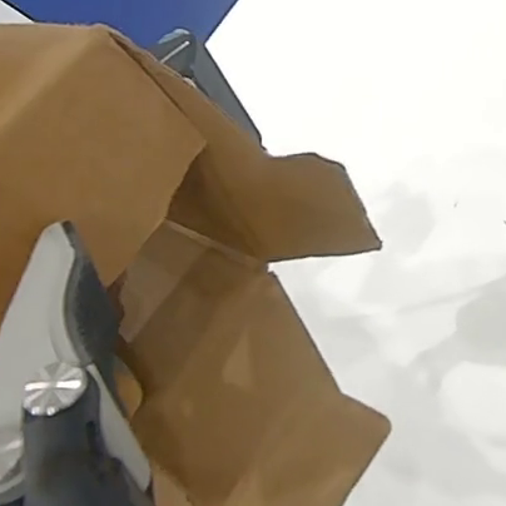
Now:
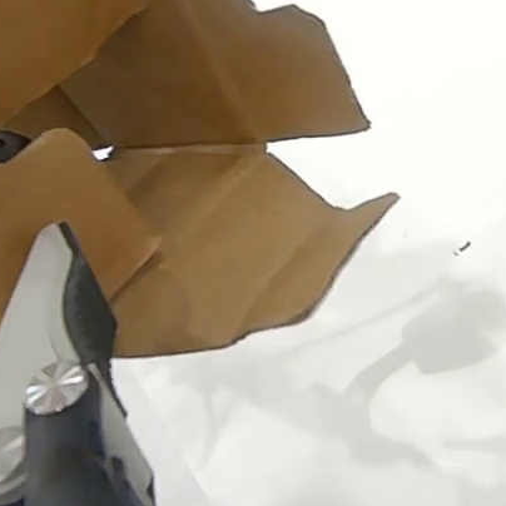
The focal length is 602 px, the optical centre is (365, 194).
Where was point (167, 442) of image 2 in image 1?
hidden
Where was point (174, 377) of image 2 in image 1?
hidden
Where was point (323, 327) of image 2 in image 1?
[376, 304]
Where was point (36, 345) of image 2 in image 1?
on the gripper
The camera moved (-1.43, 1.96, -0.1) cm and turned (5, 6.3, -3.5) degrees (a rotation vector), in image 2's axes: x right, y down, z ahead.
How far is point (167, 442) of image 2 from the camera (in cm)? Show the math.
Match in image 1: hidden, so can't triangulate
Estimated depth: about 38.8 cm
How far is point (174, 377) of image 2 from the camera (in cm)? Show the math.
Match in image 1: hidden, so can't triangulate
Estimated depth: about 41.3 cm
